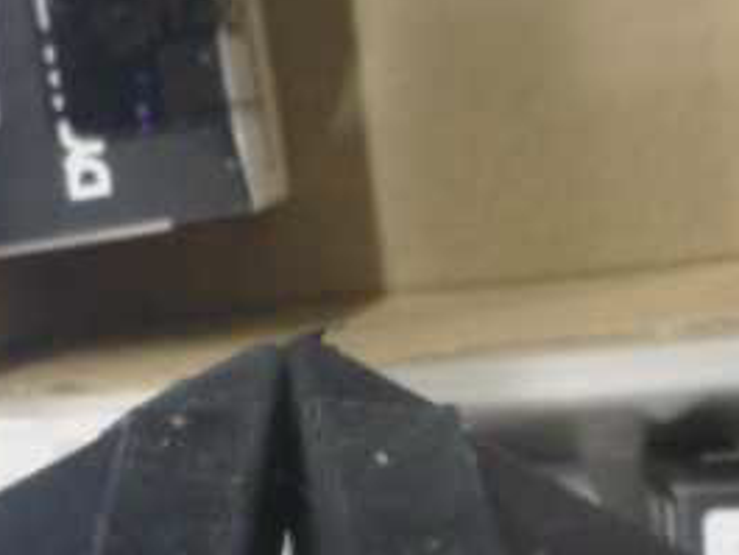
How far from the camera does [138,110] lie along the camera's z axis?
0.277 metres

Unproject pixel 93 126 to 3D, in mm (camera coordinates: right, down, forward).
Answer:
(-42, -23, 277)

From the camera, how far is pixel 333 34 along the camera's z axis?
0.327 m

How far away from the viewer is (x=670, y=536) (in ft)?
0.936

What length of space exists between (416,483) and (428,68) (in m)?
0.219

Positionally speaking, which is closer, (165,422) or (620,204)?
(165,422)

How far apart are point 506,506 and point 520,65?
0.735 ft

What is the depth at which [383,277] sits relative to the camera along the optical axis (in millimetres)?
329

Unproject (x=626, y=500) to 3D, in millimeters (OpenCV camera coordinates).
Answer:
(45, 39, 320)

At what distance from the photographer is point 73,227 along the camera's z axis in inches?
10.95

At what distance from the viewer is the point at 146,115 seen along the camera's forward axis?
0.908 ft

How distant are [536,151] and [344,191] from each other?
0.035 meters

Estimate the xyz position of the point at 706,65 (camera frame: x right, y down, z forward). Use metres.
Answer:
(0.059, -0.037, 0.324)

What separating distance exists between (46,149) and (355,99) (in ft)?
0.228

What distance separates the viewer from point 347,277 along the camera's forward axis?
32.9 cm

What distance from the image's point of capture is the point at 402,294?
12.98 inches

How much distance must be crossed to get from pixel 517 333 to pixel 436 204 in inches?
2.26

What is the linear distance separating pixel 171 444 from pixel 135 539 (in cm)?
1.9

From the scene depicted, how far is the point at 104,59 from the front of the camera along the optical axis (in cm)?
27.7
